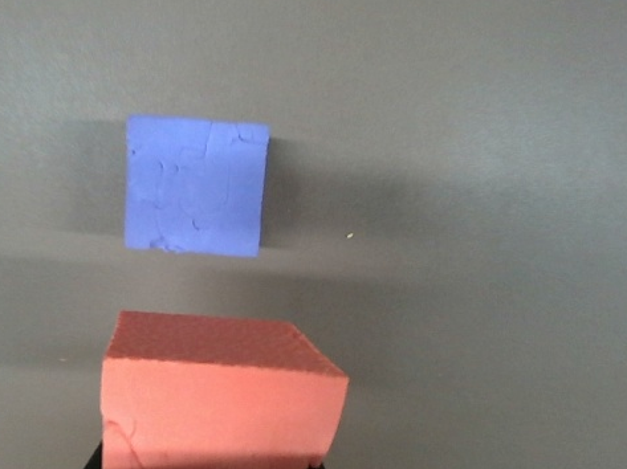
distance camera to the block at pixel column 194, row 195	23 cm
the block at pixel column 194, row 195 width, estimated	6 cm
